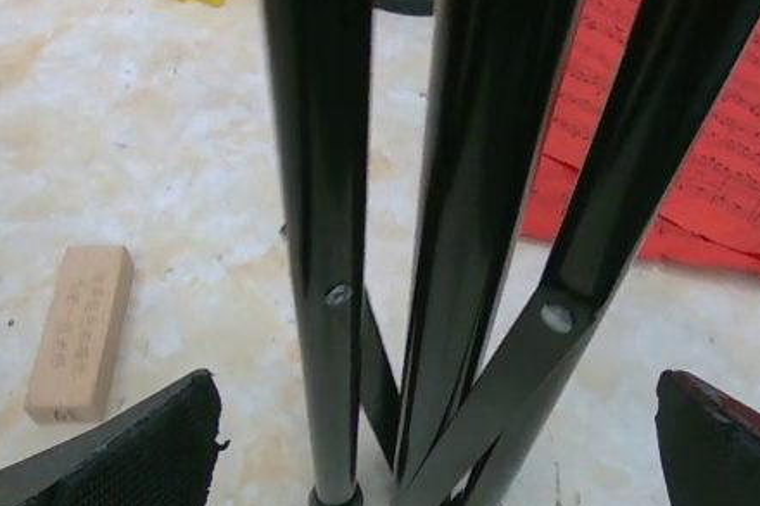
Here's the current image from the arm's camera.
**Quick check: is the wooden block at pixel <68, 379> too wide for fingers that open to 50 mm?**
No

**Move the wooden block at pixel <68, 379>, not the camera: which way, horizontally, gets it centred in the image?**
right

